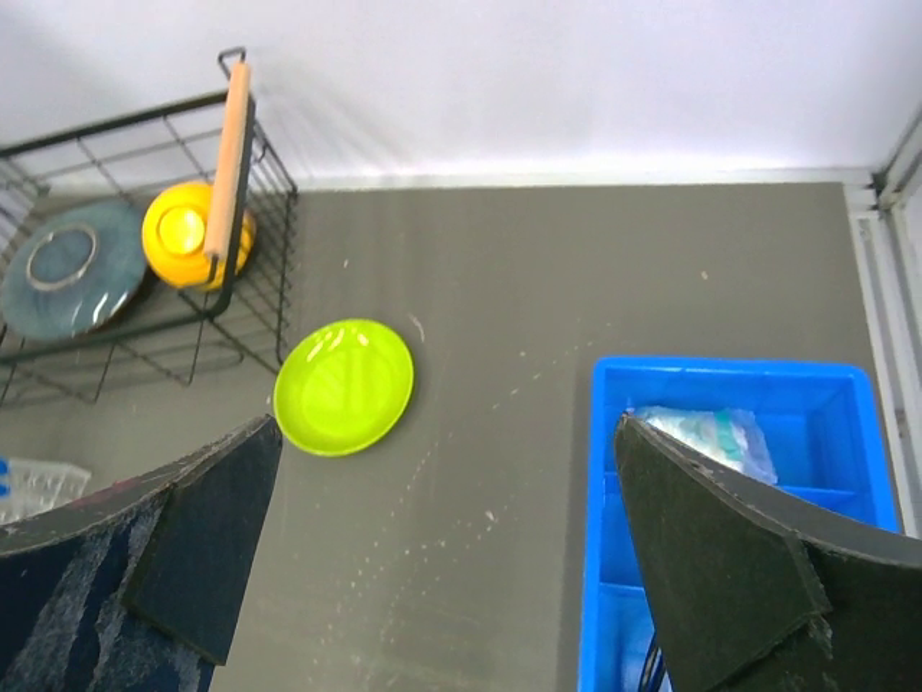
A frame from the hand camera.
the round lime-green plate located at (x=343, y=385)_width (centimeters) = 15.1
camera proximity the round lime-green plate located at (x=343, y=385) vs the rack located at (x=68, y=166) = round lime-green plate
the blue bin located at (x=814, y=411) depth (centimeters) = 47.2
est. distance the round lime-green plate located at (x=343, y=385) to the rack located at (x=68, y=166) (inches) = 22.1
